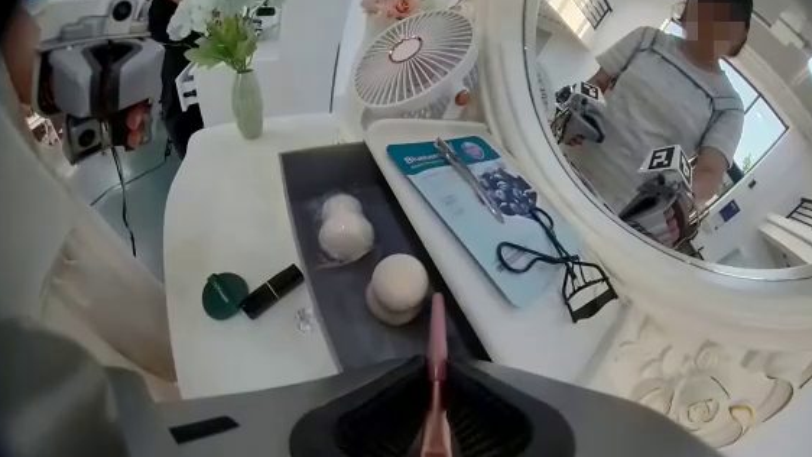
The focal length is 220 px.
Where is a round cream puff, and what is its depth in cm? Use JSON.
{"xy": [399, 285], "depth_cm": 12.1}
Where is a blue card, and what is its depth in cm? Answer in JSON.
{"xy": [463, 191], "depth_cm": 15.4}
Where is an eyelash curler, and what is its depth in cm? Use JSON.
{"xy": [565, 261], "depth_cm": 14.1}
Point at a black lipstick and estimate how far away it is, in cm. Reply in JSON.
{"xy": [275, 291], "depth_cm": 19.7}
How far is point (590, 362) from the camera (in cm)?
11.2
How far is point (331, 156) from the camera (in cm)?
16.2
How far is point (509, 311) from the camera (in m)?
0.12
